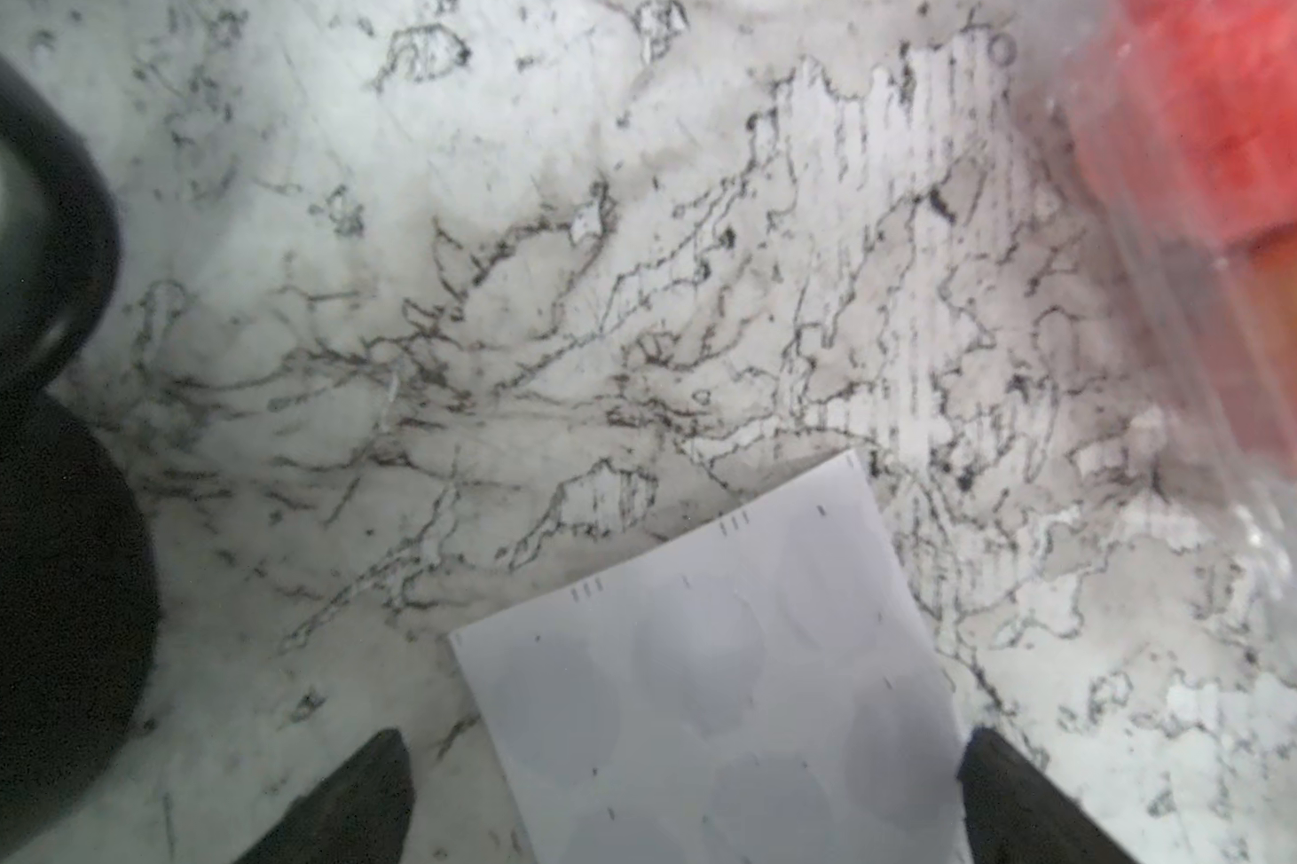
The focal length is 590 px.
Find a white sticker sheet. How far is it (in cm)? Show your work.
Position in the image: (723, 711)
Endpoints: (533, 851), (948, 686)
Span in the image = sqrt((948 - 533)^2 + (851 - 686)^2) = 447 px
Actual span: about 7.2 cm
Depth = focal length * actual span / span in the image = 590 * 7.2 / 447 = 9.5 cm
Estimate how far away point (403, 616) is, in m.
0.095
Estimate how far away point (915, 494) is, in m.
0.098
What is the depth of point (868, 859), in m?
0.098
